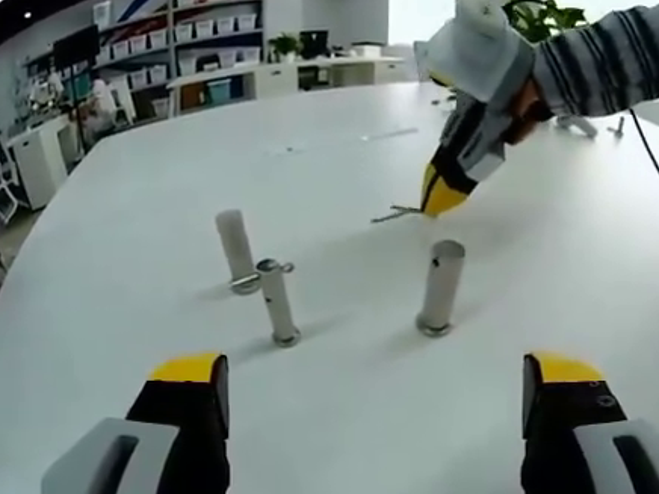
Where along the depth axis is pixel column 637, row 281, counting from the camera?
About 20 cm.
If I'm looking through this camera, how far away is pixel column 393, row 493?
About 12 cm.
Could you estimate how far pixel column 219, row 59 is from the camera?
About 408 cm.
